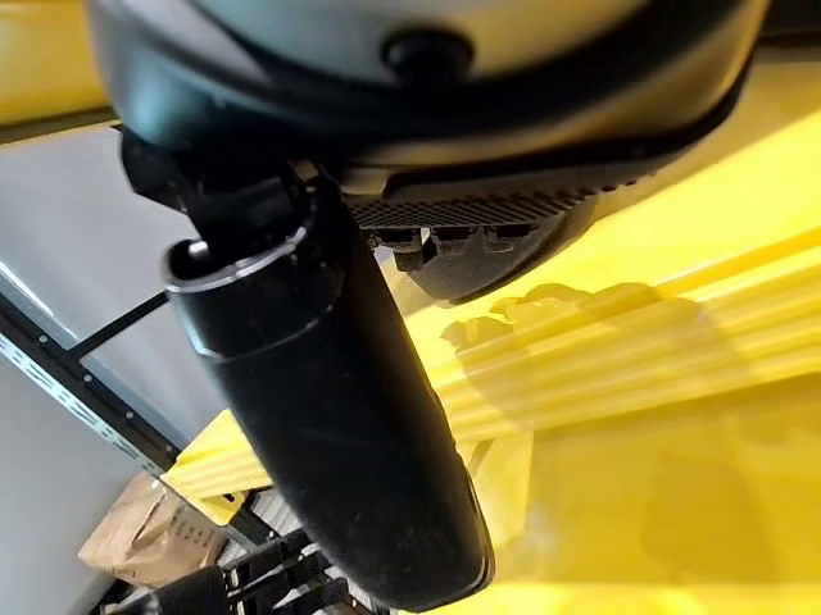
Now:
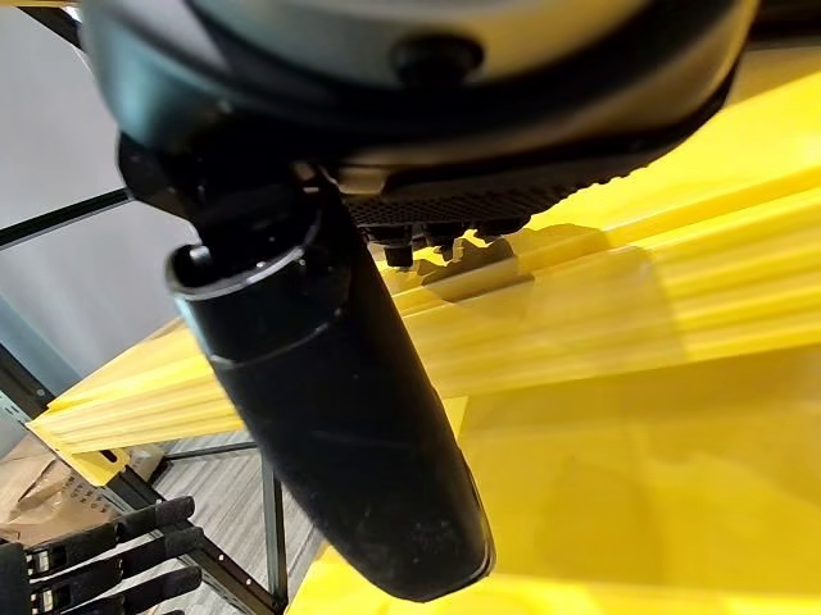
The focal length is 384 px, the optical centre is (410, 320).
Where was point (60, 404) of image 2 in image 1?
[187, 457]
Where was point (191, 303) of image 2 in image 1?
on the gripper
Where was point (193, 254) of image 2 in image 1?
on the gripper
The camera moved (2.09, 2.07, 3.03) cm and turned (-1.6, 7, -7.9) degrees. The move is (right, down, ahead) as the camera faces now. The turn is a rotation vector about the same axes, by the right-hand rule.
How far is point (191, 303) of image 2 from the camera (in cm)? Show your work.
In image 1: it moves with the camera, so can't triangulate
Depth by eye ≈ 5.3 cm
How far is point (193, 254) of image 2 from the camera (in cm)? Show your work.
In image 1: it moves with the camera, so can't triangulate
Depth by eye ≈ 5.6 cm
